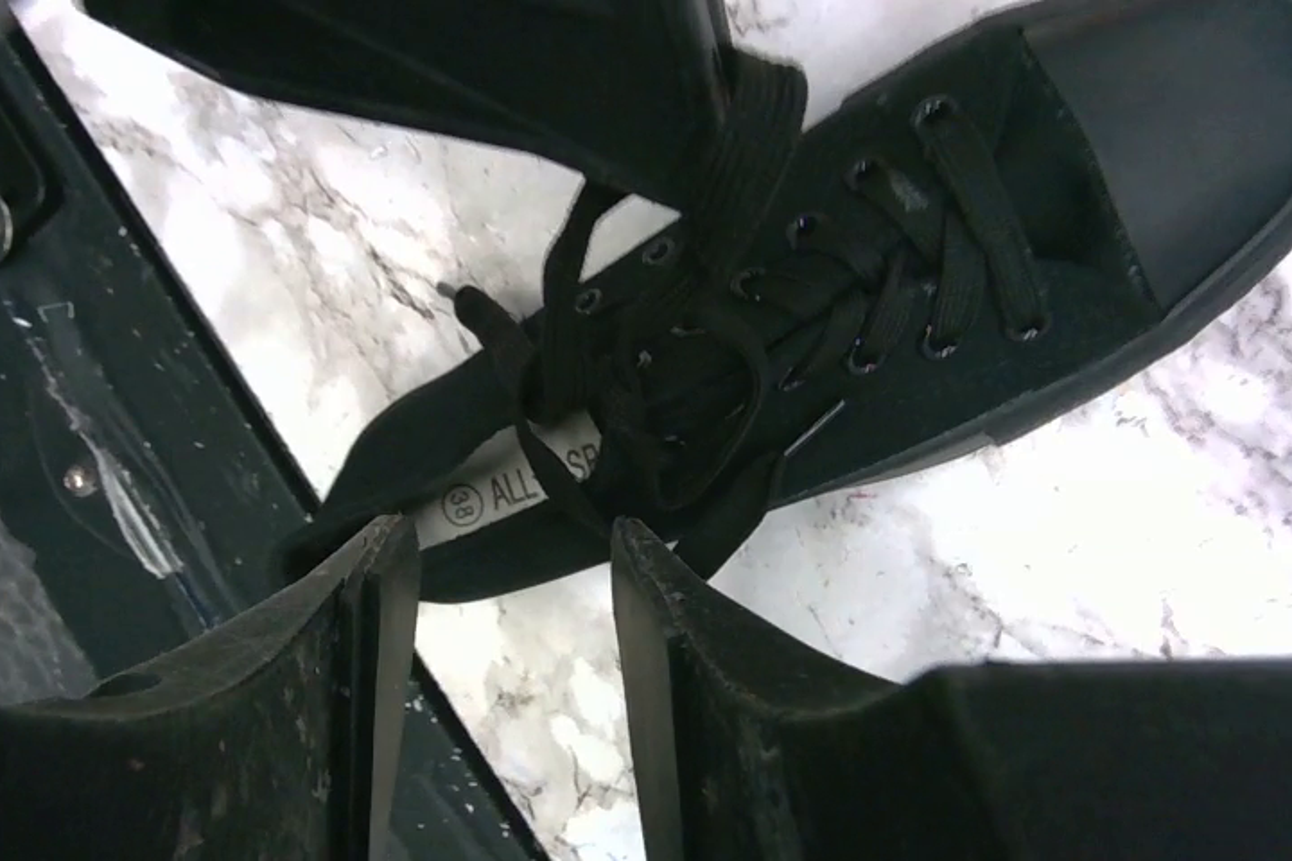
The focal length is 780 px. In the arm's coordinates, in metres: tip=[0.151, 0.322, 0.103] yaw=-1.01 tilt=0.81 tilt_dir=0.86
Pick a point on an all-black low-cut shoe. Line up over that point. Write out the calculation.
All-black low-cut shoe: at (928, 268)
Spot straight below the gripper: (554, 505)
Offset right in the image ≈ 0.077 m
Offset up in the image ≈ 0.051 m
Image right, in the arm's axes = (cos(yaw), sin(yaw)) = (cos(-1.01), sin(-1.01)) = (0.532, -0.847)
Image up, in the arm's axes = (-sin(yaw), cos(yaw)) = (0.847, 0.532)
Move = offset right × image right + offset up × image up = 0.077 × (0.532, -0.847) + 0.051 × (0.847, 0.532) = (0.084, -0.038) m
Goal = tip + move = (0.151, 0.322) + (0.084, -0.038) = (0.235, 0.284) m
Length of the move = √(0.084² + (-0.038)²) = 0.092 m
Lined up to begin with (within 0.02 m)? 0.092 ≥ 0.02, so no
